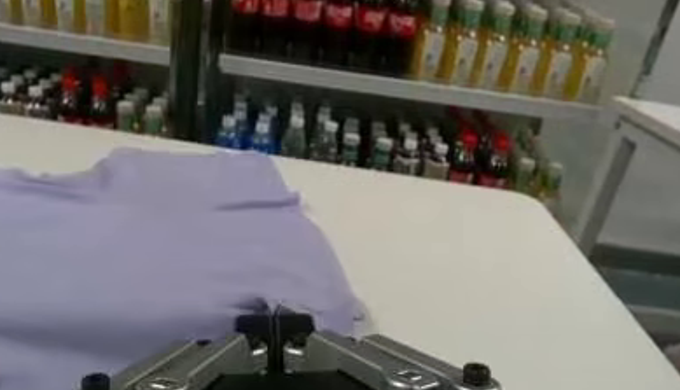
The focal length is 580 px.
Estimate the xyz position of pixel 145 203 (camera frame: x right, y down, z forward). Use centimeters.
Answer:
(-15.5, 0.7, 44.9)

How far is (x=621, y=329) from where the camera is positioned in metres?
0.414

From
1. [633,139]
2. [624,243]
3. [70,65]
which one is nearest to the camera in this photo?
[633,139]

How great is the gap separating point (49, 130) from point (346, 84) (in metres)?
0.879

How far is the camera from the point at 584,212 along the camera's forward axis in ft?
4.360

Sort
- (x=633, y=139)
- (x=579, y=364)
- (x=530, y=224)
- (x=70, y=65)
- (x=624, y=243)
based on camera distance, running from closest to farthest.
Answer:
(x=579, y=364) → (x=530, y=224) → (x=633, y=139) → (x=70, y=65) → (x=624, y=243)

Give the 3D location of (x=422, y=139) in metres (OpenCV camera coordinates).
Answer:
(0.207, -0.142, 1.539)

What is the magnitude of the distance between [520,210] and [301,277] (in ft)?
0.912

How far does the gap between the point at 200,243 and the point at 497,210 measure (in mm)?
295

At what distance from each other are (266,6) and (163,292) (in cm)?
109.0

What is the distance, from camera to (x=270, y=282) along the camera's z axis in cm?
37.3

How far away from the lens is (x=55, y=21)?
1.314m

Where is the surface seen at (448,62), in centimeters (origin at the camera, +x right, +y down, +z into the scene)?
(24.3, -30.2, 137.8)

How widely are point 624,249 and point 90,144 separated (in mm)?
2229

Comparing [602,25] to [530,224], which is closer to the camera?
[530,224]

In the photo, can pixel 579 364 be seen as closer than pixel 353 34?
Yes

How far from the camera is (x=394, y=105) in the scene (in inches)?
64.26

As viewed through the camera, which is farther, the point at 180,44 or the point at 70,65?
the point at 70,65

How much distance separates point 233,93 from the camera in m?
1.560

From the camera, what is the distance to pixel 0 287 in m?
0.318

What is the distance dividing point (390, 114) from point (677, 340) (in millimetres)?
903

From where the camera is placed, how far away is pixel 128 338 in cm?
30.4

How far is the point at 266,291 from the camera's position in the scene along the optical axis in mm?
363
